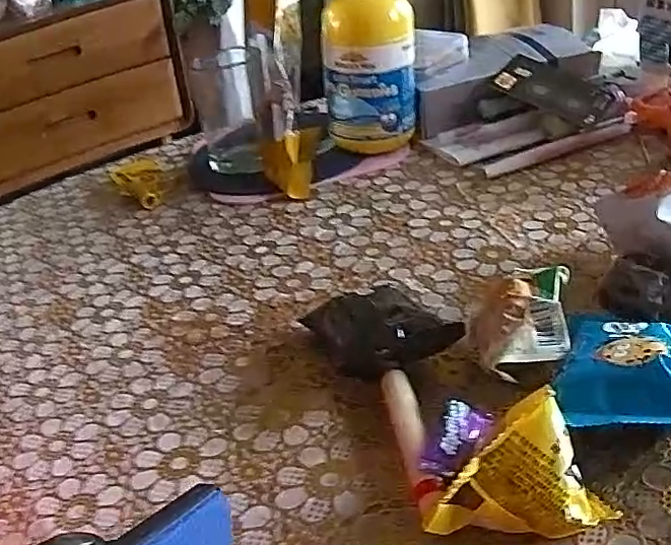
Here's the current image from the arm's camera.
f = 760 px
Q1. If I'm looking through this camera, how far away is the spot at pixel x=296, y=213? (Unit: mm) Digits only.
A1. 476

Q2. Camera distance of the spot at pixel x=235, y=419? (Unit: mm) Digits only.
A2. 321

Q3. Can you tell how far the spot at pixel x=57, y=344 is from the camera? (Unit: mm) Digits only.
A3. 395

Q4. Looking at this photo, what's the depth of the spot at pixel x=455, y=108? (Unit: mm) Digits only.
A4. 531

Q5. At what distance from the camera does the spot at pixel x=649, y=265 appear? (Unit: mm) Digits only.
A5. 323

